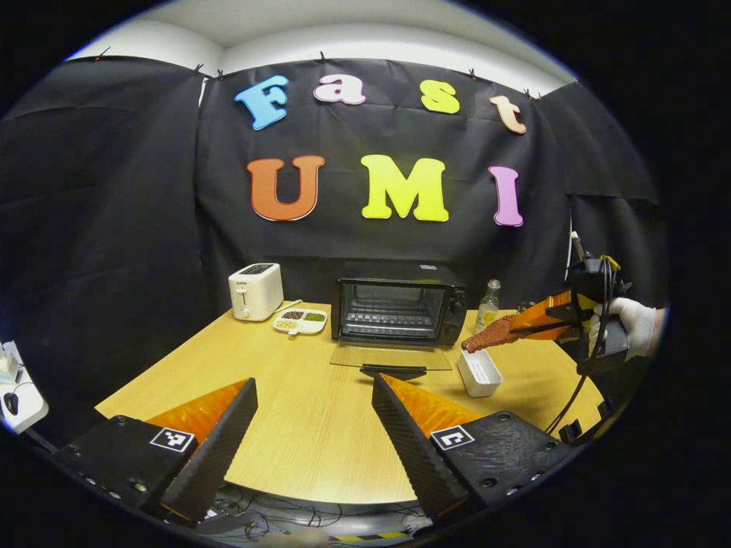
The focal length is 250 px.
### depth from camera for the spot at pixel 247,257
0.860 metres

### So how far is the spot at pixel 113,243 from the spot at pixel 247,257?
0.528 metres

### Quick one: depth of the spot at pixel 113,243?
0.448 metres

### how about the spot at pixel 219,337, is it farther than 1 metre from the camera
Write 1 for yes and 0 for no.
0

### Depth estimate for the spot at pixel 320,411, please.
0.355 metres

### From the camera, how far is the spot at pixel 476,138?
0.806 metres

